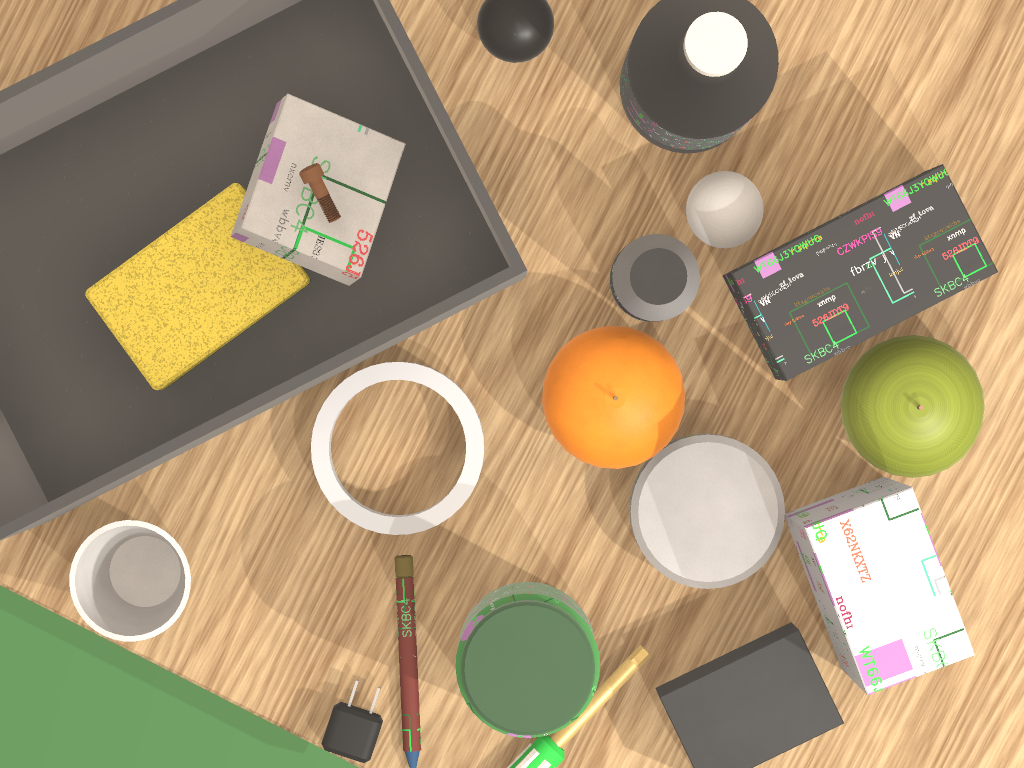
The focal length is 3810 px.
[INFO] distance camera to the can at 707,511: 2.09 metres
[INFO] depth reading for the jar at 527,660: 2.01 metres
[INFO] sensor-to-ball at 515,28 distance: 2.08 metres
[INFO] range to the block at 750,703: 2.07 metres
[INFO] the point at 933,658 distance to camera: 1.98 metres
[INFO] range the ball at 515,28 to the jar at 527,660: 0.35 metres
[INFO] the point at 935,420 z-depth: 2.06 metres
[INFO] range the point at 933,658 to the can at 707,511: 0.18 metres
